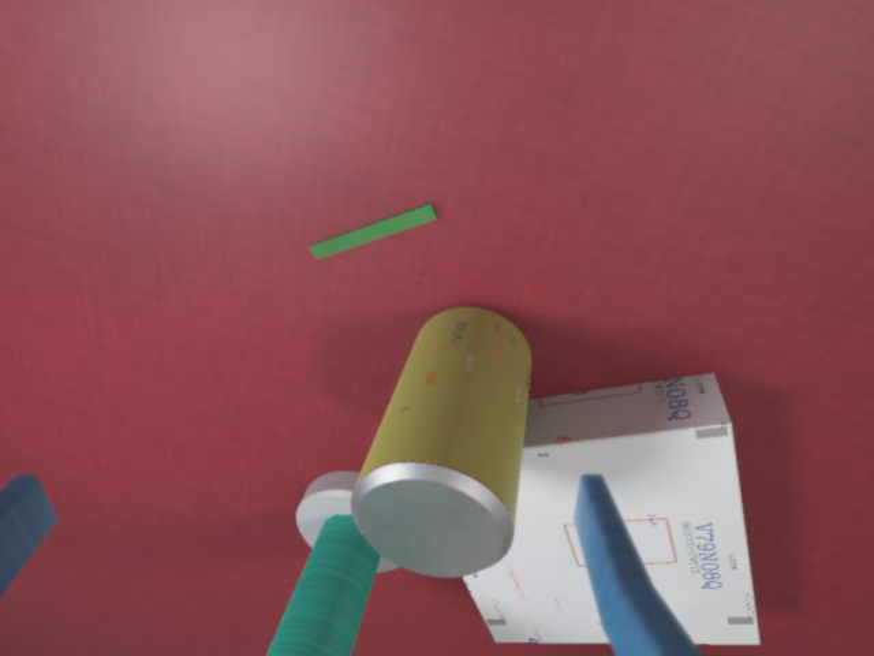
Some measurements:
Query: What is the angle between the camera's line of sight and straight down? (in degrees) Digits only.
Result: 35
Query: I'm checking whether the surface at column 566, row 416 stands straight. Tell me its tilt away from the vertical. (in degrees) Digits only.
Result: 0
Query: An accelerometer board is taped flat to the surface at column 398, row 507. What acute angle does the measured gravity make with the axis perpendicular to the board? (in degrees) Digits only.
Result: 0
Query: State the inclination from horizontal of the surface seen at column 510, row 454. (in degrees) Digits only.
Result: 90
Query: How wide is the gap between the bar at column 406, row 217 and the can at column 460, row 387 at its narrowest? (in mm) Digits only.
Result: 49
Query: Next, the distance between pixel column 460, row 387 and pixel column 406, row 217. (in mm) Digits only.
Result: 93
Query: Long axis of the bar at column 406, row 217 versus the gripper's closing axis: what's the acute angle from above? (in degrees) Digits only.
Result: 23
